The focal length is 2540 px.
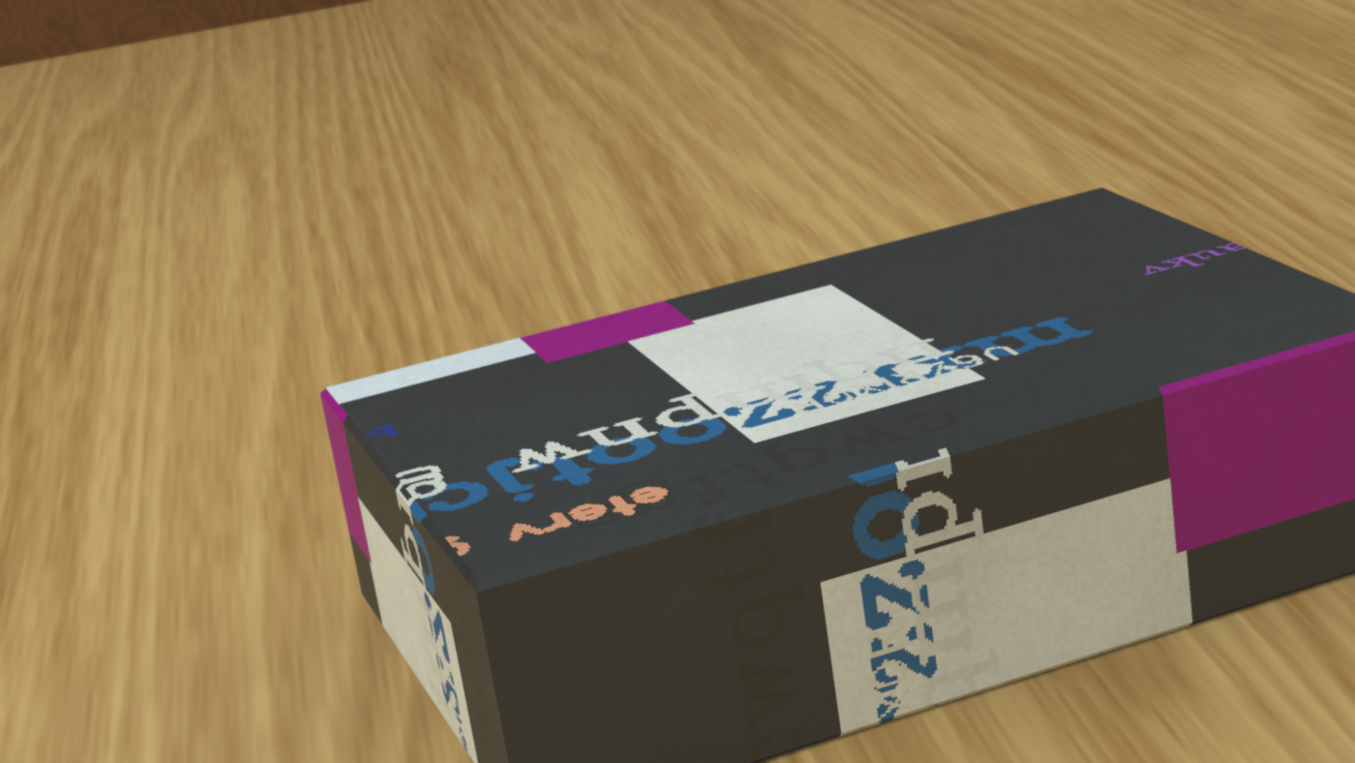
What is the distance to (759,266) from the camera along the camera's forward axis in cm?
46.3

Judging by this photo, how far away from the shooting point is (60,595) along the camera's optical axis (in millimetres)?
367

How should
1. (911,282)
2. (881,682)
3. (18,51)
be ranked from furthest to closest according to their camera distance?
(18,51) → (911,282) → (881,682)

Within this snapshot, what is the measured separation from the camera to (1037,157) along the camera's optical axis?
1.650 ft

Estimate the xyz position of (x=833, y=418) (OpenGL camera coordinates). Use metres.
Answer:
(0.019, -0.004, -0.301)

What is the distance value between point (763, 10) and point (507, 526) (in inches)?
15.80

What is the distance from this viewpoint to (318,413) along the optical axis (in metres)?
0.424

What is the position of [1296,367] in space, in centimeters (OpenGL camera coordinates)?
(7.3, 0.2, -30.1)

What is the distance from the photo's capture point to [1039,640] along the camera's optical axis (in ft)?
0.980

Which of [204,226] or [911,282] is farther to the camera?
[204,226]

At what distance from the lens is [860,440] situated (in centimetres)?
29.4

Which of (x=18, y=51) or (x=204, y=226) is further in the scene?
(x=18, y=51)

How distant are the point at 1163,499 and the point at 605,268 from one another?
193 mm

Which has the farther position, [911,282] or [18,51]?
[18,51]

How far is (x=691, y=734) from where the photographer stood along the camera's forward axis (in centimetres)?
28.6

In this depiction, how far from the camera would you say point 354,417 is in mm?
326

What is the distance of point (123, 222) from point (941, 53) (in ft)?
0.629

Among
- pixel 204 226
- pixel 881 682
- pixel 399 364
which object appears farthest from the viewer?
pixel 204 226

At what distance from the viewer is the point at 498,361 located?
338 mm

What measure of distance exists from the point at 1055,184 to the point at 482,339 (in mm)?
117

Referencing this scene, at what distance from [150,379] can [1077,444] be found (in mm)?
214

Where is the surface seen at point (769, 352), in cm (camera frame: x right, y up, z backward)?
(1.2, 0.4, -32.6)

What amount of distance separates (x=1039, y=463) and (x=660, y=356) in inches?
2.36
